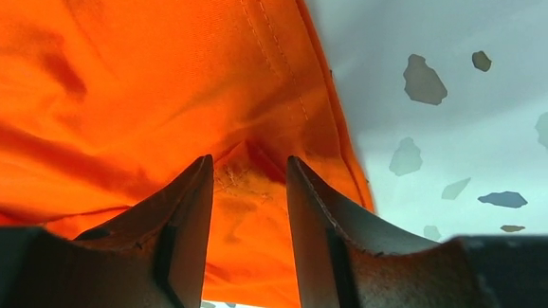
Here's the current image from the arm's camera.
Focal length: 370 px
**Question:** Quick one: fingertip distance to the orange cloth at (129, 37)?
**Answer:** Roughly 0.068 meters

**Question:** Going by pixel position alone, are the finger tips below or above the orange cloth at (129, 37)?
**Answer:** Below

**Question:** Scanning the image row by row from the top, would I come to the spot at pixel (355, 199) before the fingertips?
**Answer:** No

